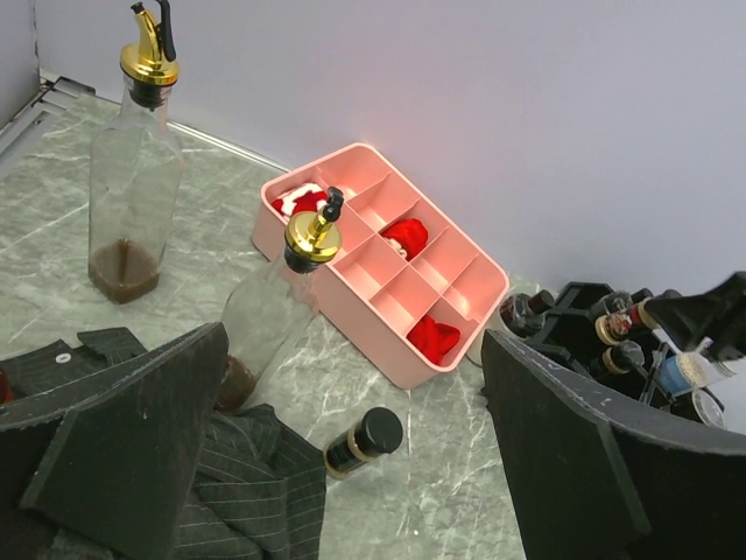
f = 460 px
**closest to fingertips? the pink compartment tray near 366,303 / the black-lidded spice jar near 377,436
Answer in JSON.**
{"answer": "black-lidded spice jar"}

